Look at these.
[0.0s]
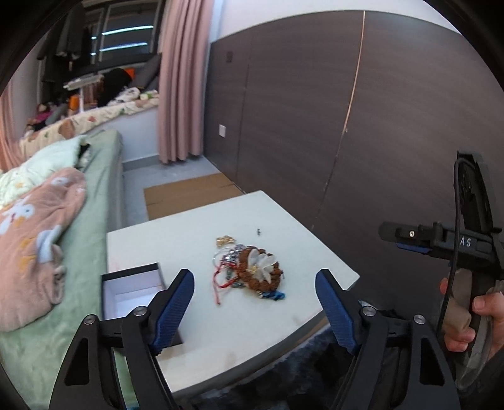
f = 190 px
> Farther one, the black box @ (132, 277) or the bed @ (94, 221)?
The bed lies farther out.
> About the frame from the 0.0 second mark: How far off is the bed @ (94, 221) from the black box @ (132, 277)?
Around 0.293 meters.
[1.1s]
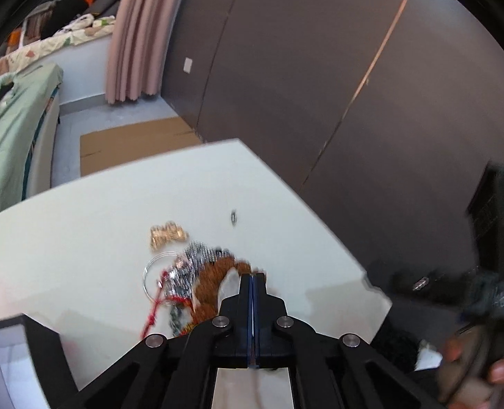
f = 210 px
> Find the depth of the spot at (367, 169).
Depth: 0.544 meters.
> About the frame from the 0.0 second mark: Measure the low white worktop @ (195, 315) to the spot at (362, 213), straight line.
0.682 meters
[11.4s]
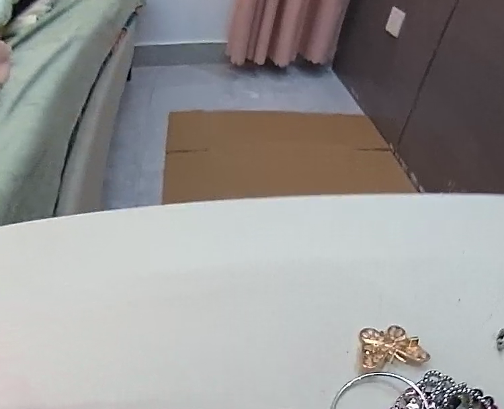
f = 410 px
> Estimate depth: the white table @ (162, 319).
Depth: 0.220 meters.
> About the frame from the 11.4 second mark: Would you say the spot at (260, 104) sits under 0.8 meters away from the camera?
no
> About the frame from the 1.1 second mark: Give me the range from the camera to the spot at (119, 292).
The spot at (119, 292) sits about 0.150 meters away.
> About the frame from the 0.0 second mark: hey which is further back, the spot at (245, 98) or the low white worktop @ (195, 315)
The spot at (245, 98) lies farther out.
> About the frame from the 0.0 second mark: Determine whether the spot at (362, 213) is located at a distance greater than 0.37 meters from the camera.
yes
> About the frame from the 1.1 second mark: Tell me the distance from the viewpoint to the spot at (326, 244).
Somewhere near 0.264 meters.
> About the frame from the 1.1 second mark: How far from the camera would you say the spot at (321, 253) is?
Approximately 0.250 meters.
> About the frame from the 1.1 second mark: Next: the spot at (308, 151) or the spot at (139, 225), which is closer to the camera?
The spot at (139, 225) is closest.
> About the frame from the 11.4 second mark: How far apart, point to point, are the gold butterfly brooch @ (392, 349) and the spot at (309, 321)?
About 0.049 meters apart.
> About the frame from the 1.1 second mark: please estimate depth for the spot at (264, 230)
Approximately 0.252 meters.
